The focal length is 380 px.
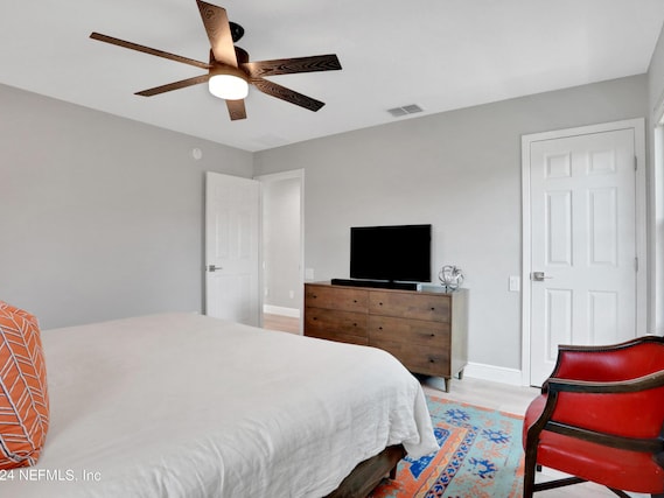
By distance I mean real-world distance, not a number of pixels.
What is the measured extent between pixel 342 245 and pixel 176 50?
256 cm

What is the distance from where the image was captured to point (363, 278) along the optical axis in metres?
4.13

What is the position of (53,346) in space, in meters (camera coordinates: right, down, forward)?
(-1.45, 0.51, 2.01)

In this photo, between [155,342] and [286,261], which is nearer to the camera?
[155,342]

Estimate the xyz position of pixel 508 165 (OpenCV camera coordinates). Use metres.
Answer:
(1.61, -0.76, 3.36)

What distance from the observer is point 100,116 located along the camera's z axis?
3.82 metres

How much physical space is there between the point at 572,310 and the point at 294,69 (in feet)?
9.29

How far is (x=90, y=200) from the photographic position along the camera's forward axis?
3.75 meters

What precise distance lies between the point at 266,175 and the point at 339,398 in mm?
4175

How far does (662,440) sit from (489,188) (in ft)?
8.10

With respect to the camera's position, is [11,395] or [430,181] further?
[430,181]

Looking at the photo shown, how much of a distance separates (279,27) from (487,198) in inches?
90.3

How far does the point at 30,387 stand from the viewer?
1053 millimetres

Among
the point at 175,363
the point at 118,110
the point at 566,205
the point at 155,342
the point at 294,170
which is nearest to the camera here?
the point at 175,363

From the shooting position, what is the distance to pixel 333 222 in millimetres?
4549

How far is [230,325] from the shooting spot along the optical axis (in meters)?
2.51

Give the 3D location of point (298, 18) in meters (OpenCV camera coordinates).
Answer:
(-0.20, -1.36, 2.22)

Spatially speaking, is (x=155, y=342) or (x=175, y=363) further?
(x=155, y=342)

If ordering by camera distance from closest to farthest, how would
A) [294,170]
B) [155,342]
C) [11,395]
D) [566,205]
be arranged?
[11,395] < [155,342] < [566,205] < [294,170]

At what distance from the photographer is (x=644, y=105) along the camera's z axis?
9.17 feet

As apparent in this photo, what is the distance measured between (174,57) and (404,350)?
2816mm

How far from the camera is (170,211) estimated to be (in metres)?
4.40

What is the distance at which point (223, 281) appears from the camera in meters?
4.75
